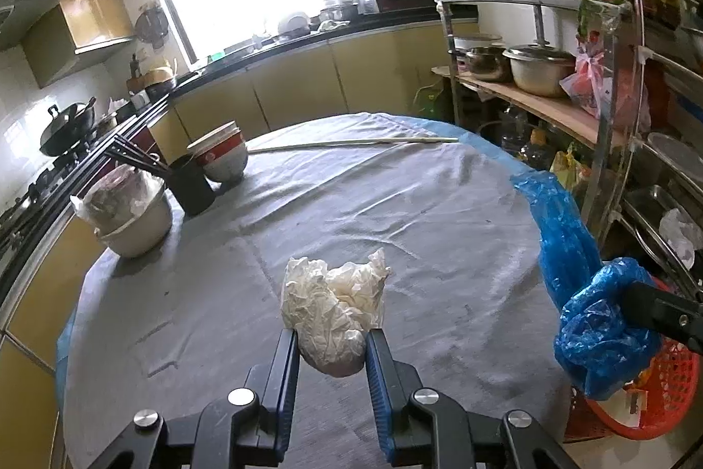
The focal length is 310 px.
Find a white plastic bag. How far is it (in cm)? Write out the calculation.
Pixel: (333, 307)
Endpoints: (333, 269), (345, 376)
Apparent span = √((345 − 333)² + (376 − 269)²) = 108 px
Physical span ≈ 4.2 cm
Depth = focal length × physical span ÷ apparent span = 310 × 4.2 ÷ 108 = 12.1 cm
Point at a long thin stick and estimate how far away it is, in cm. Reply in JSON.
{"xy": [418, 138], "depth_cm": 54.0}
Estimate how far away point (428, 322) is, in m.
0.290
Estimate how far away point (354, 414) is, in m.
0.247
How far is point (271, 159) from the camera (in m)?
0.648
